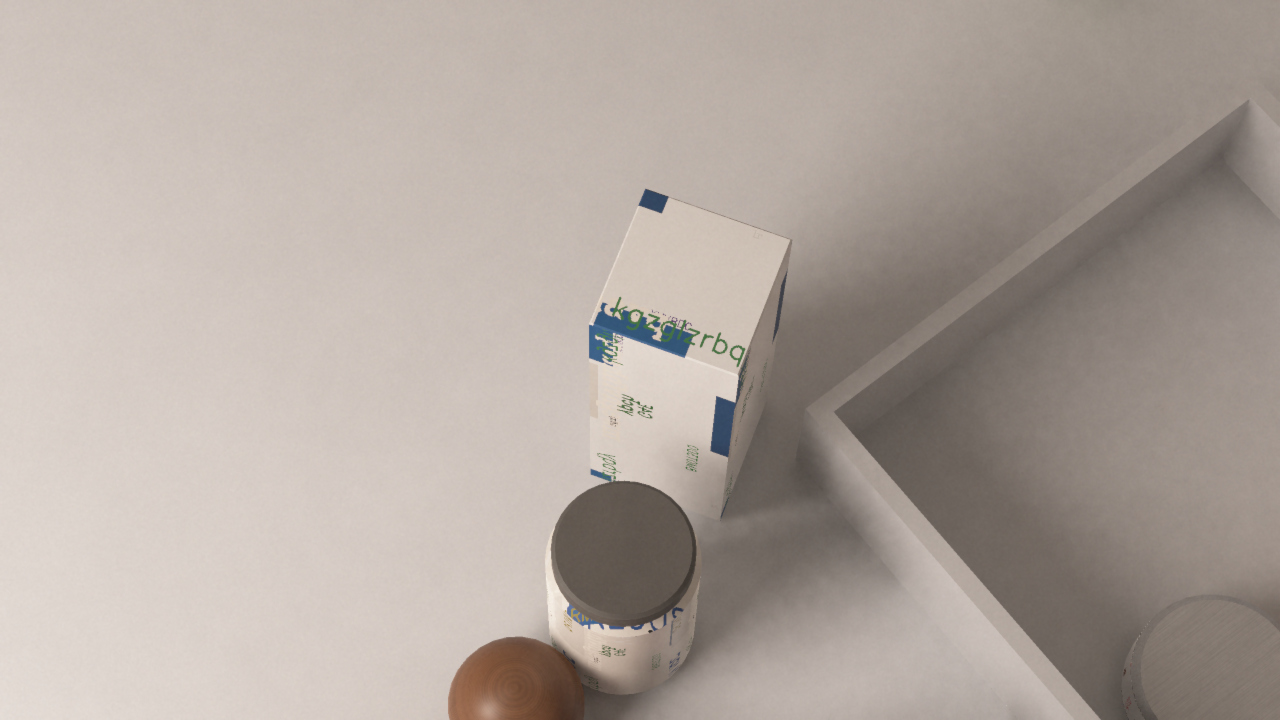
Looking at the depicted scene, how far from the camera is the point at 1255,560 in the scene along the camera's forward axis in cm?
140.3

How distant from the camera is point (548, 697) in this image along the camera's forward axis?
1.310 metres

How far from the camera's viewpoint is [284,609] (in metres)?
1.389

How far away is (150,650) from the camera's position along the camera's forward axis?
1.381 meters

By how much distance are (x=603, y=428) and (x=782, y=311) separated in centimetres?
15.3

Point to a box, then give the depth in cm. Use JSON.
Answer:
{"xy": [684, 351], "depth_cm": 122.3}

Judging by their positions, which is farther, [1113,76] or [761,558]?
[1113,76]

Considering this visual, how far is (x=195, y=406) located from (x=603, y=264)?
227 mm

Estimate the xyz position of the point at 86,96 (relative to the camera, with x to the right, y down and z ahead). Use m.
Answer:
(-0.300, -0.143, 1.494)

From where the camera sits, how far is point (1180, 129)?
141.2 centimetres

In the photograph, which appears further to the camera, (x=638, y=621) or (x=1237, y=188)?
(x=1237, y=188)

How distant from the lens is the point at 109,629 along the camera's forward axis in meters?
1.384

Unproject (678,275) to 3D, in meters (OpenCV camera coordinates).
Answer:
(0.017, -0.038, 1.237)

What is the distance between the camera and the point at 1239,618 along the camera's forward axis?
1.355 meters

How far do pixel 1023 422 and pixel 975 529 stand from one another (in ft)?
0.212

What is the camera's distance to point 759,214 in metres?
1.474

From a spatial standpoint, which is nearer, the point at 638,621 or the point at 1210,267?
the point at 638,621

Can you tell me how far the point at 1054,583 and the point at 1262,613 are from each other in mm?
105
